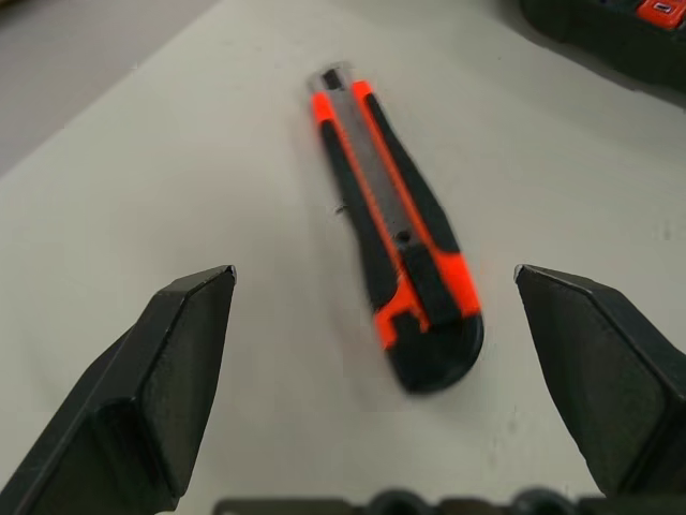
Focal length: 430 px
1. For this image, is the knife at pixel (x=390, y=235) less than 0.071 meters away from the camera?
no
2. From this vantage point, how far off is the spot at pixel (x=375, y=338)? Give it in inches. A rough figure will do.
6 inches.
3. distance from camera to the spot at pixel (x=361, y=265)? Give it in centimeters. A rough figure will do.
Around 17 centimeters.
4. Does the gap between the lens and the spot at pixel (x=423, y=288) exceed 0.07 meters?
yes
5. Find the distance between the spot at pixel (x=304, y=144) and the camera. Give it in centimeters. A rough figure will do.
That's 19 centimeters.
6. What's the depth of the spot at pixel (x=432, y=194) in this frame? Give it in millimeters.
170 millimeters or so.
